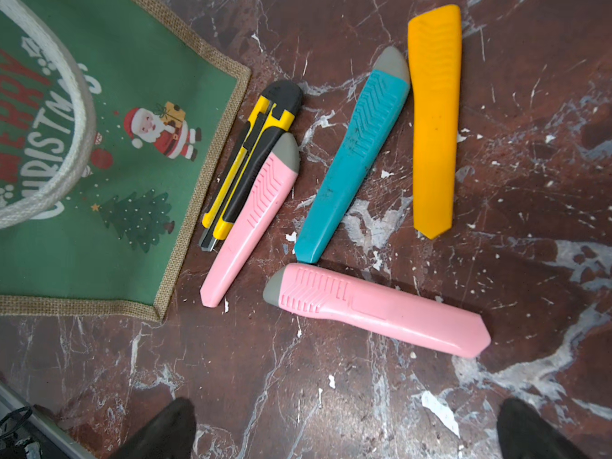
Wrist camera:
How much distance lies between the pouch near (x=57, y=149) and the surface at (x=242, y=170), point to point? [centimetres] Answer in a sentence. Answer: The Euclidean distance from the pouch near (x=57, y=149) to the surface at (x=242, y=170) measures 13.1 centimetres.
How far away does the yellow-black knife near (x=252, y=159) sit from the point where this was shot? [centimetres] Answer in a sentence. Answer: The camera is separated from the yellow-black knife near (x=252, y=159) by 27.2 centimetres.
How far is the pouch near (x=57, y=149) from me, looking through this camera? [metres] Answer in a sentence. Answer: The pouch near (x=57, y=149) has a depth from the camera of 0.255 metres.
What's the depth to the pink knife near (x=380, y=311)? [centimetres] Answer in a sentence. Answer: The camera is separated from the pink knife near (x=380, y=311) by 19.1 centimetres.
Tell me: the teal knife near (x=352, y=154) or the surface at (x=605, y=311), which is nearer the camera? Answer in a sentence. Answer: From the camera's viewpoint, the closer of the teal knife near (x=352, y=154) and the surface at (x=605, y=311) is the surface at (x=605, y=311).
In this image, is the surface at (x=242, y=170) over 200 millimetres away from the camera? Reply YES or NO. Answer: YES
